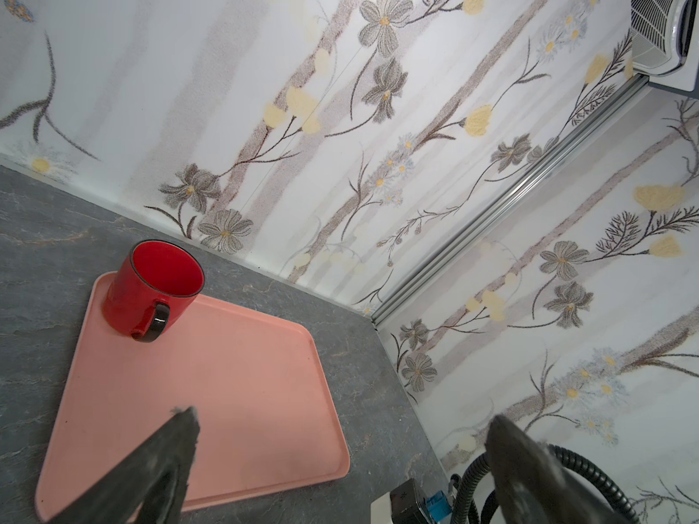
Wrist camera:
<question>Suppose the pink tray at pixel x=233, y=361 moved straight down the image without any sideways drift. Would it end up in the right half of the frame?</question>
<answer>no</answer>
<question>If the red mug were pushed a little toward the right edge of the frame, would it get farther from the centre?</question>
<answer>no</answer>
